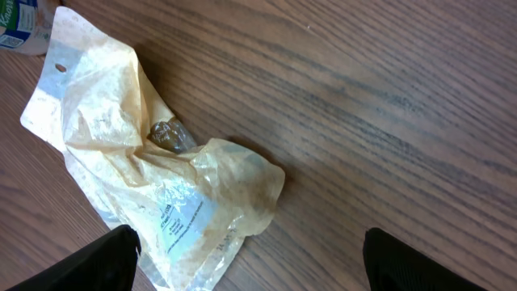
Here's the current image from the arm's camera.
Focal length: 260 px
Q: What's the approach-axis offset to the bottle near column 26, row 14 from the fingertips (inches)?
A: About 6.5in.
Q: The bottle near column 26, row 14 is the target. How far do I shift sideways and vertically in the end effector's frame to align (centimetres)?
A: Left by 18.9cm and up by 7.9cm.
